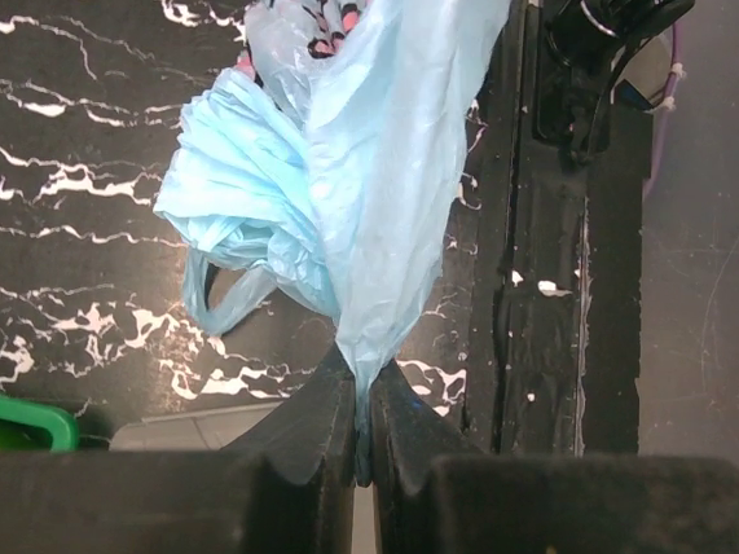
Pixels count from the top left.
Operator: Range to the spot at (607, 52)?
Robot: 467 mm.
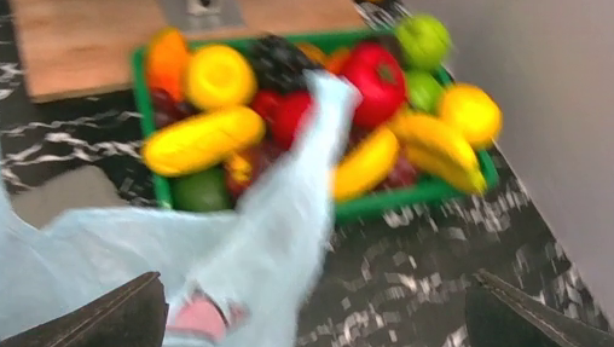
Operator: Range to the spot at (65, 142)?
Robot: 590 mm.
